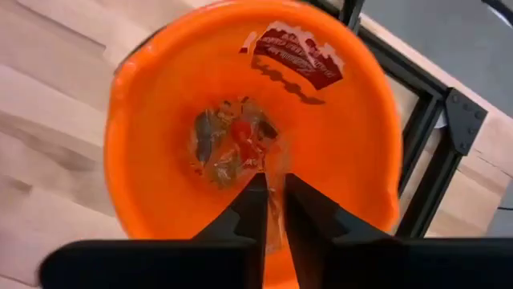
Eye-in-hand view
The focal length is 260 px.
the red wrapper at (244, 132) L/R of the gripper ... left
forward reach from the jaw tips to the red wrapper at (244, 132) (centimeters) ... 14.5
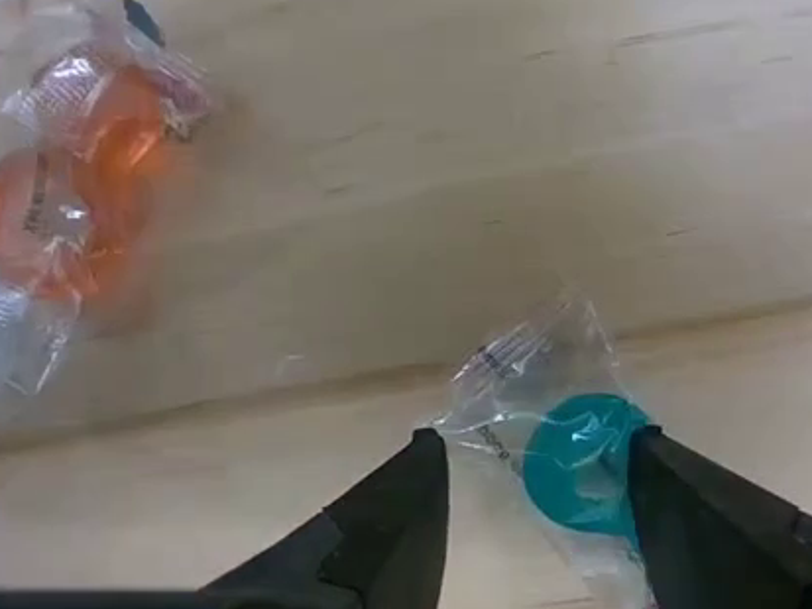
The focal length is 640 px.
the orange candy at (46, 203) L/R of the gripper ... left
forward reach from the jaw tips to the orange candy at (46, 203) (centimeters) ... 1.6
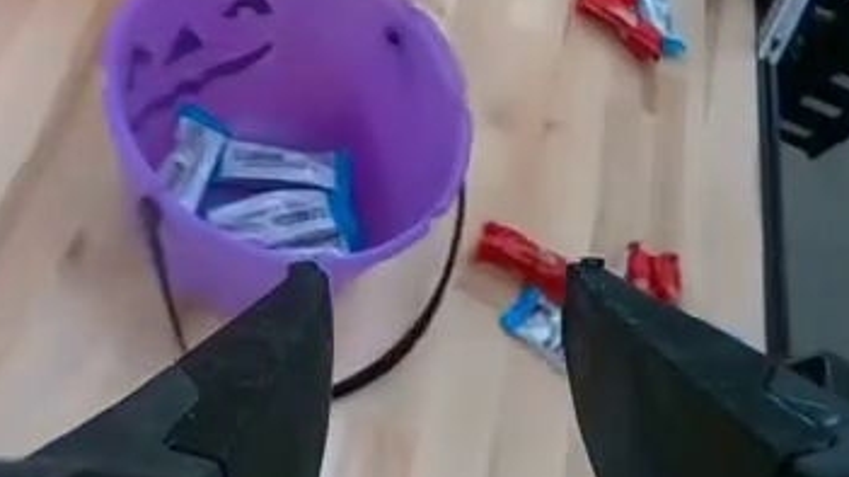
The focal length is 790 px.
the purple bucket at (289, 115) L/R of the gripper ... left
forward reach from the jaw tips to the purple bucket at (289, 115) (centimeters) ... 37.3
